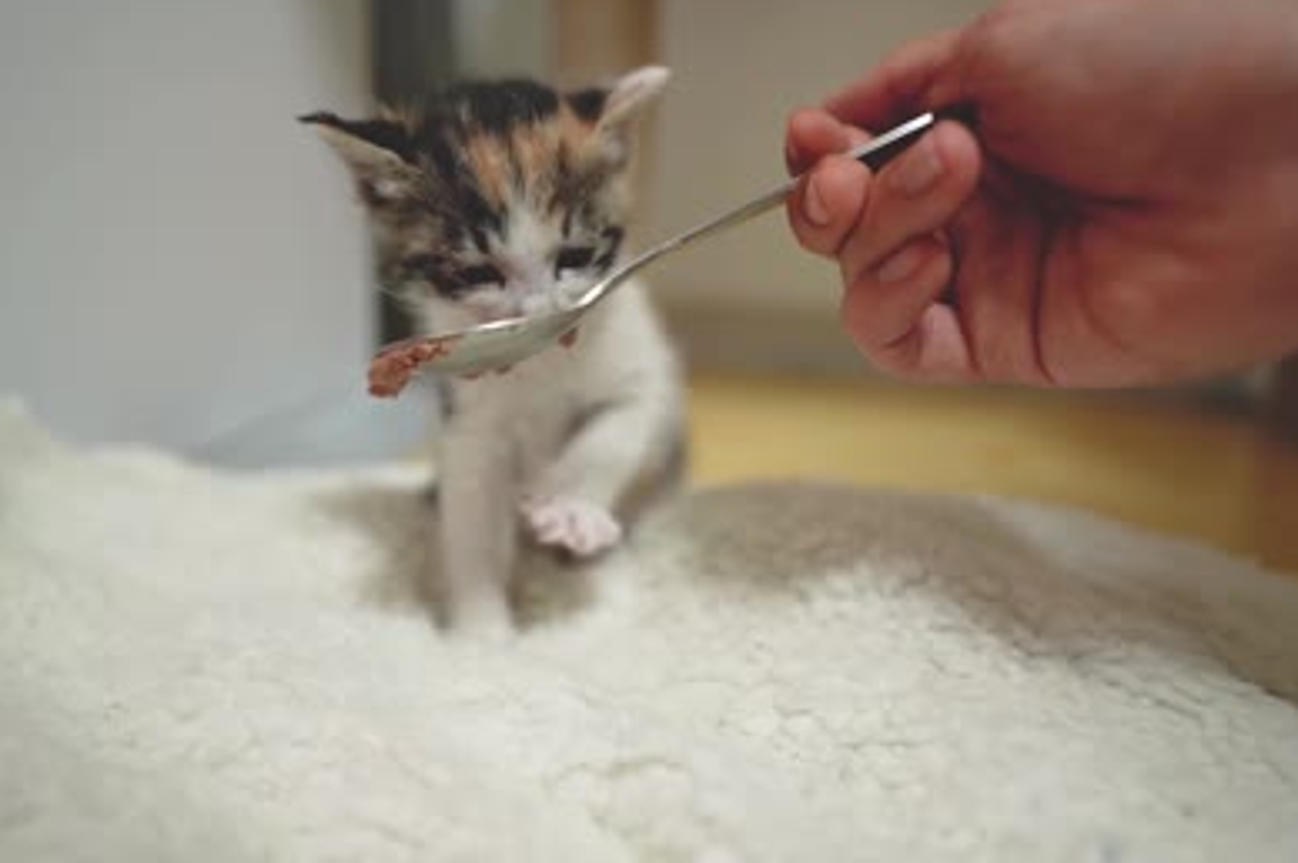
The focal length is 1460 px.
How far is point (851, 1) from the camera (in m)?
0.421
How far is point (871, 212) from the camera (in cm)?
29.1
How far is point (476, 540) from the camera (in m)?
0.359
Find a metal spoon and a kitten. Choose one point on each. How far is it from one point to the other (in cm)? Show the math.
Metal spoon: at (560, 322), depth ≈ 31.5 cm
Kitten: at (513, 255), depth ≈ 32.5 cm
Offset in the image plane ≈ 1.9 cm
Depth offset = 32.5 - 31.5 = 1.0 cm
Straight-line distance = sqrt(offset in the image plane^2 + depth offset^2) = sqrt(1.9^2 + 1.0^2) = 2.1 cm
